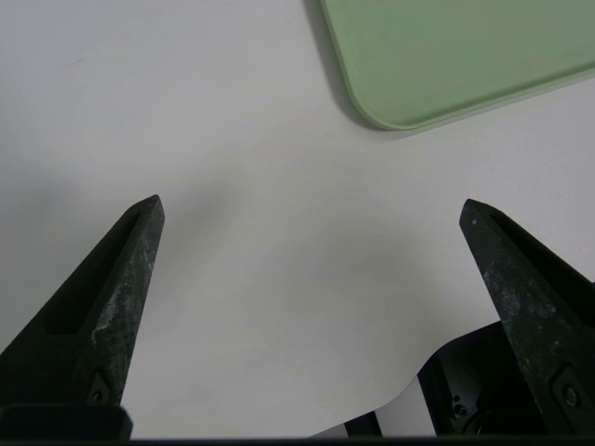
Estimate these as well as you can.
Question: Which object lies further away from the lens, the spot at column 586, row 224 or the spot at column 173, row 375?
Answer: the spot at column 586, row 224

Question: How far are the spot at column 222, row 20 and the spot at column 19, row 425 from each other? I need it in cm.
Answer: 23.8 centimetres

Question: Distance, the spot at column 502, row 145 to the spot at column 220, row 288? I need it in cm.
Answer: 20.9 centimetres

